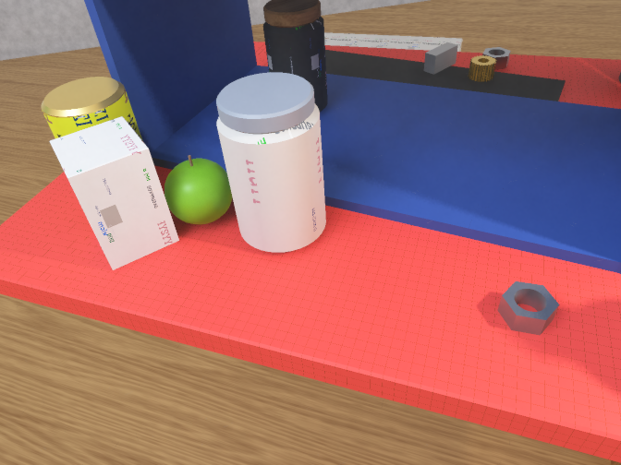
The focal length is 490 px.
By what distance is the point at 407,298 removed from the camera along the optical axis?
1.225 ft

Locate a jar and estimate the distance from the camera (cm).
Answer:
(273,160), 35.0 cm

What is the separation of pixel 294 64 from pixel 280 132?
0.687 feet

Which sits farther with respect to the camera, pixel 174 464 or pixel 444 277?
pixel 174 464

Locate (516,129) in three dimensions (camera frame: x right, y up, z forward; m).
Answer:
(0.217, 0.109, 0.520)

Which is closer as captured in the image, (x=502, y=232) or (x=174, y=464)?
(x=502, y=232)

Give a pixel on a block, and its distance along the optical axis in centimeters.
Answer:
(440, 57), 64.4 centimeters

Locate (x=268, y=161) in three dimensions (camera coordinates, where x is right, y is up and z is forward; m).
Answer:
(-0.030, 0.051, 0.351)

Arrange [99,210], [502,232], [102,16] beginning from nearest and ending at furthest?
[99,210] < [502,232] < [102,16]

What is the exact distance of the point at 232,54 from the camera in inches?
25.05

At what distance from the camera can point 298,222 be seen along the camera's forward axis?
0.40 metres

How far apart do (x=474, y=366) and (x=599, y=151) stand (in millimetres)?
284

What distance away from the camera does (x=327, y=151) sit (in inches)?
20.25

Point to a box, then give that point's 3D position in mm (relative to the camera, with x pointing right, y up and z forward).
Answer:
[117,190], at (-152, 33, 379)

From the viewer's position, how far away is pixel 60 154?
0.38 meters

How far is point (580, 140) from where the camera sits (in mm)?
497

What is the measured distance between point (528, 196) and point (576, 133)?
4.97 inches

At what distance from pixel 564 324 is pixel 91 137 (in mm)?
387

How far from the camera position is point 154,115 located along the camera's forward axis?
0.53 metres

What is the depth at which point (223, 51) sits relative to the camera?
0.62 meters

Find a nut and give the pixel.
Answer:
[531, 299]
